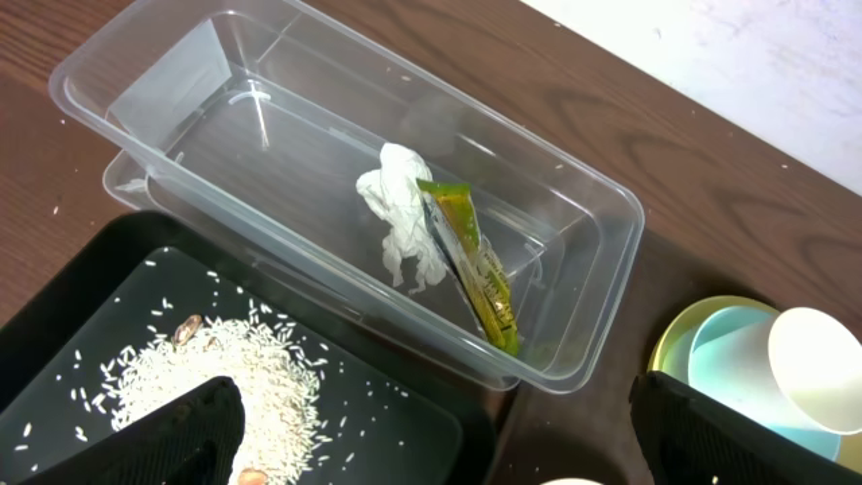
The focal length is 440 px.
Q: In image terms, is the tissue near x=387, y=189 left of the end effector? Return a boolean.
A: true
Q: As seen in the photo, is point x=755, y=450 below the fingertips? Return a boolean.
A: true
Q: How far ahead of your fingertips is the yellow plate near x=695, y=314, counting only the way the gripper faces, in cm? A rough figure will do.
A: 21 centimeters
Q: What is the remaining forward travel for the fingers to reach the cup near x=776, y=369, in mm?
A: 128 millimeters
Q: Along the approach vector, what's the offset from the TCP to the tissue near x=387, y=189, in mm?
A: 222 millimeters
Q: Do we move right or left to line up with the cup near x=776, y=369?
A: right
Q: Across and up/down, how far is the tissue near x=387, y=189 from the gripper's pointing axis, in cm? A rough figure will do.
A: 3 centimeters left, then 3 centimeters down
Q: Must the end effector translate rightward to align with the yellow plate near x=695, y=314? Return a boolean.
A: true
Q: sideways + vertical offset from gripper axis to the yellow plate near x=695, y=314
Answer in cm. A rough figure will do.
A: 21 centimeters right, then 13 centimeters down
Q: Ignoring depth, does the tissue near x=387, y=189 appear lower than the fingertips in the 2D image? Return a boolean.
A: false
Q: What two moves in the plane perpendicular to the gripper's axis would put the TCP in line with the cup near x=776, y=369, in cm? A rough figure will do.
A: 20 centimeters right, then 11 centimeters down
